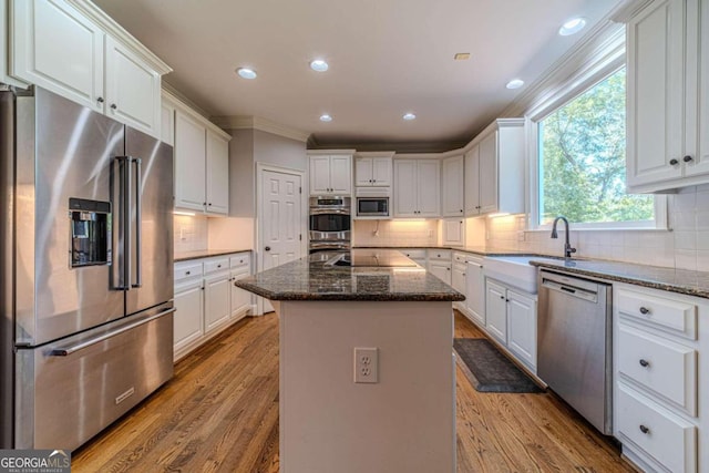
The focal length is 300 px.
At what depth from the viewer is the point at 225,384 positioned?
2.31 meters

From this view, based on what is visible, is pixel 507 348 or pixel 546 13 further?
pixel 507 348

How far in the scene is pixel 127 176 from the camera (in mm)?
1785

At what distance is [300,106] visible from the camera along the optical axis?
3.71m

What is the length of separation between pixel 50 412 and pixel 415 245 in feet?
15.3

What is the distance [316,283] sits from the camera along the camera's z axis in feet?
4.12

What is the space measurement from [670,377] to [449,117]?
11.7 ft

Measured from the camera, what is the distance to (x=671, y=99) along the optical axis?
1.56 metres

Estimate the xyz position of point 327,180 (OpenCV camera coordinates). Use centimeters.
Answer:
(-43, -89, 479)

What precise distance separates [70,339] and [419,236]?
4.62m

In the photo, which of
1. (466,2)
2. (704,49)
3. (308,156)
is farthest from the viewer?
(308,156)

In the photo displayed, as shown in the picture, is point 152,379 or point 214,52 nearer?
point 152,379

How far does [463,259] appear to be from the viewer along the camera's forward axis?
395cm

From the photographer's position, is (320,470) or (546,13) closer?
(320,470)

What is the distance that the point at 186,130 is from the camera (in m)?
3.18

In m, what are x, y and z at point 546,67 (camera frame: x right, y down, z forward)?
(1.78, -1.57, 2.82)

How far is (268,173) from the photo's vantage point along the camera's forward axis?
4270 millimetres

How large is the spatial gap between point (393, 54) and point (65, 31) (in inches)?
85.5

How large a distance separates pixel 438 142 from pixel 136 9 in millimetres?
4258

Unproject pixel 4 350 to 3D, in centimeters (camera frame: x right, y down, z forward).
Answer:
(-153, 50, 133)

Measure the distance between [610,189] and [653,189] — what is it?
2.28 ft

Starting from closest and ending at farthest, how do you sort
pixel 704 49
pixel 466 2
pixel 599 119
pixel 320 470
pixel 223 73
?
1. pixel 320 470
2. pixel 704 49
3. pixel 466 2
4. pixel 599 119
5. pixel 223 73

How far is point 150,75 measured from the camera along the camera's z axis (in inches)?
89.1
